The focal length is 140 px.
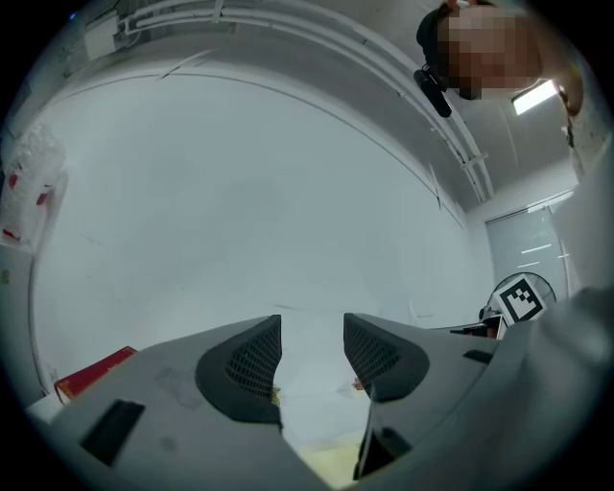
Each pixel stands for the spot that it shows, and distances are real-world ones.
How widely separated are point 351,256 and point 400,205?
21.01 inches

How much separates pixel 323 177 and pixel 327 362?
2.319 feet

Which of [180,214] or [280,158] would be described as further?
[280,158]

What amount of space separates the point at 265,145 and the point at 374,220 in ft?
1.908

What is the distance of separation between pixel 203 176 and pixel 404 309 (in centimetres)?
100.1

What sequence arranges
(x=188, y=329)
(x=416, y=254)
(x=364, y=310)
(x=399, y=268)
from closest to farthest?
(x=188, y=329) → (x=364, y=310) → (x=399, y=268) → (x=416, y=254)

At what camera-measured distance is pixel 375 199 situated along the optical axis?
0.681 m

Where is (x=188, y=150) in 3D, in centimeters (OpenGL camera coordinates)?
(-44.3, 35.0, -38.4)

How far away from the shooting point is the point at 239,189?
0.432m

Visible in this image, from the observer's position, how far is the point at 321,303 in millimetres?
452

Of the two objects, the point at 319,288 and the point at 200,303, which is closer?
the point at 200,303

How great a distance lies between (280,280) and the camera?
1.378ft

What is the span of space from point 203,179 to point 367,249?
0.665 meters

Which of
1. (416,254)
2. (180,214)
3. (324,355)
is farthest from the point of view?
(416,254)

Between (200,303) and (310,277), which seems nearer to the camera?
(200,303)

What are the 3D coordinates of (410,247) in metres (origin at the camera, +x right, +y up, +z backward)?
(0.570, -0.017, -0.719)

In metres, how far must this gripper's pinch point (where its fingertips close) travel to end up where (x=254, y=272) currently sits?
0.332

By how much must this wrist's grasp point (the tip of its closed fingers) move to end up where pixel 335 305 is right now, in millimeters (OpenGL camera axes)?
(82, -154, -358)

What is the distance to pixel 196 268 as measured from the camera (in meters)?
0.337

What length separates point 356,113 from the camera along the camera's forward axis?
3.171 feet

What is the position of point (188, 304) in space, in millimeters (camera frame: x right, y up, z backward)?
(-323, -161, -307)

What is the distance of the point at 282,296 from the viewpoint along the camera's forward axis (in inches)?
16.18

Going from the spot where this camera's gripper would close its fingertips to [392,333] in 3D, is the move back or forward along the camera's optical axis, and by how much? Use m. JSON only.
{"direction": "back", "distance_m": 0.050}

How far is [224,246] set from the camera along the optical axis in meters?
0.380

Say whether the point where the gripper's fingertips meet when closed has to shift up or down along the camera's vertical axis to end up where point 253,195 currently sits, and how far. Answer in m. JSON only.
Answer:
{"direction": "up", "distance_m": 0.218}

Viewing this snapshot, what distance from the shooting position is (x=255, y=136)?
501mm

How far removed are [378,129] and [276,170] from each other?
4.039 ft
